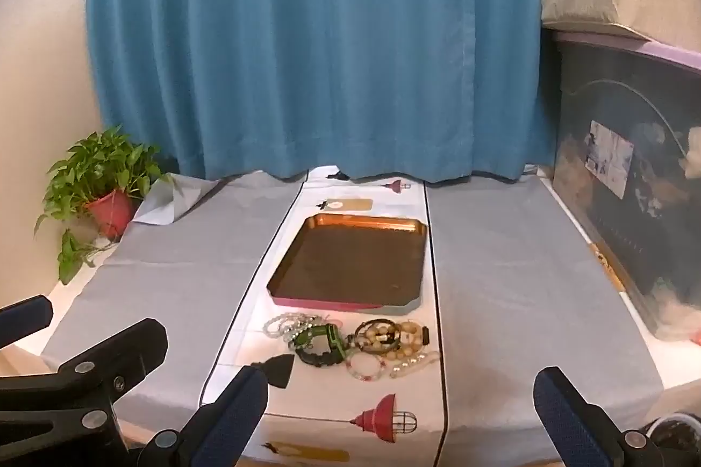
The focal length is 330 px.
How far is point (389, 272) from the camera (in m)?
0.576
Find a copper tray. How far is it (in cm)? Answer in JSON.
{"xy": [342, 261], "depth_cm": 59.7}
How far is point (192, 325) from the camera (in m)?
0.470
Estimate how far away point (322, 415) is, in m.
0.366
